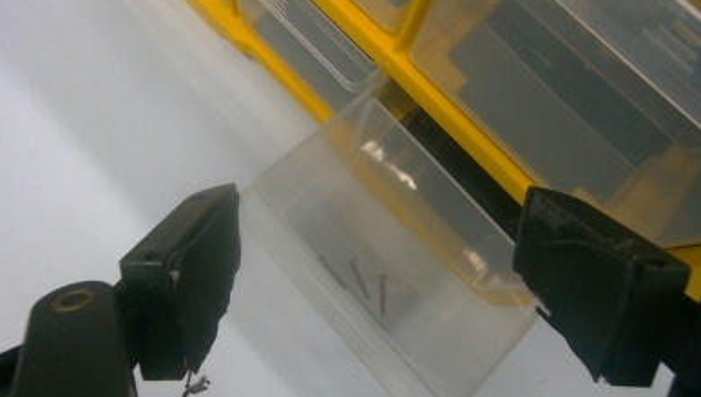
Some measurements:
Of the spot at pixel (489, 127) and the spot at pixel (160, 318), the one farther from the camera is the spot at pixel (489, 127).
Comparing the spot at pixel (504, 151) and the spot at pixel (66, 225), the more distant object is the spot at pixel (66, 225).
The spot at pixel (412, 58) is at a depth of 159 mm.
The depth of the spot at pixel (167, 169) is 257 mm.
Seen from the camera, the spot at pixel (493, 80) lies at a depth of 163 mm.
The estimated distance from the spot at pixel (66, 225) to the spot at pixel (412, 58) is 230 mm.
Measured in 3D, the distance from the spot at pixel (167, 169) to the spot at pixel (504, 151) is 208 mm.
